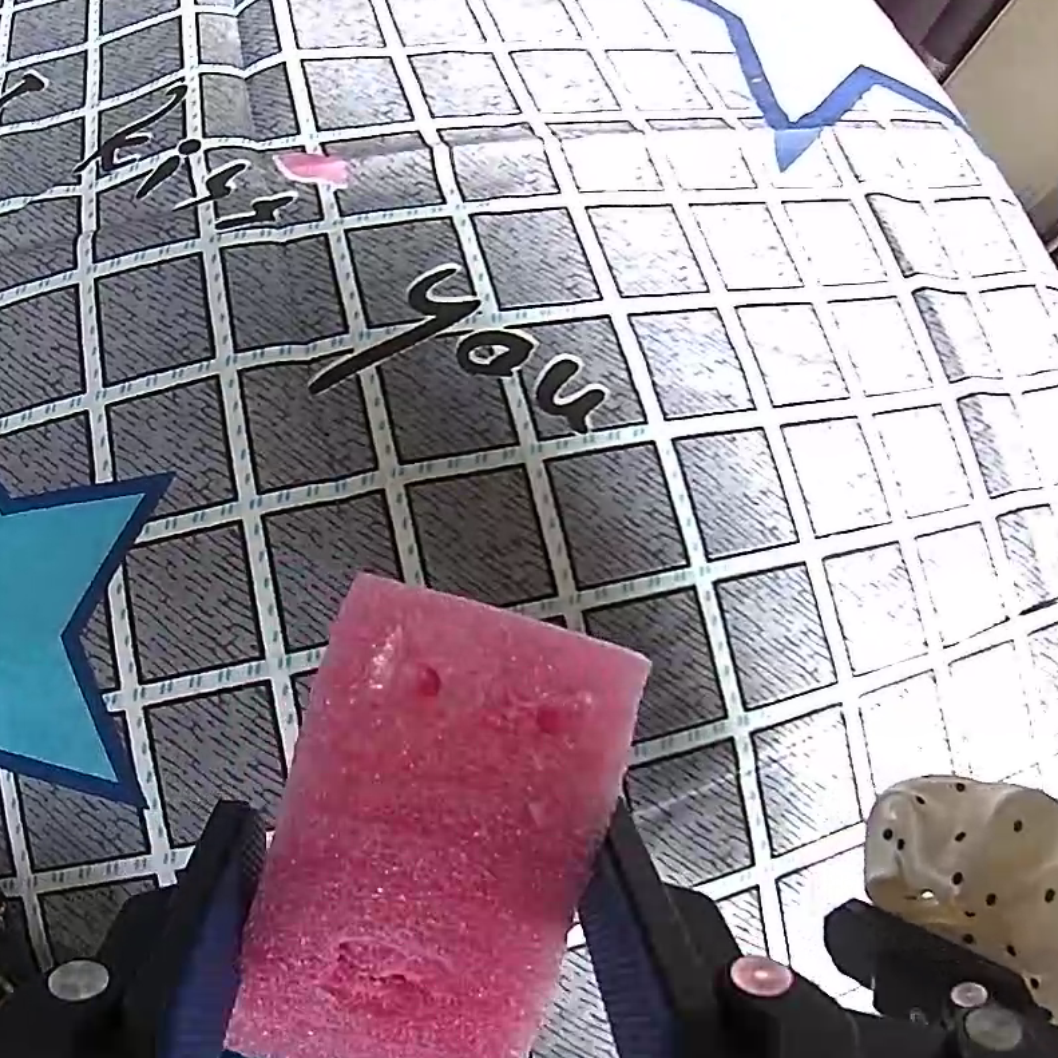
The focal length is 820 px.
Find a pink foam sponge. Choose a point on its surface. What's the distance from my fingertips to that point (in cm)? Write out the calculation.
Where the fingertips would meet: at (414, 830), depth ≈ 13.1 cm
Pink foam sponge: at (462, 751), depth ≈ 10.3 cm
Ahead = object depth - fingertip depth = 10.3 - 13.1 = -2.8 cm
Right of the fingertips ≈ 0.6 cm
Down from the fingertips ≈ -1.8 cm
Straight-line distance = √(ahead² + right² + down²) = √((-2.8)² + 0.6² + (-1.8)²) = 3.4 cm
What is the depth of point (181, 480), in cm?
21.3
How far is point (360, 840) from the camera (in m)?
0.10
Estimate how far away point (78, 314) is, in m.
0.22
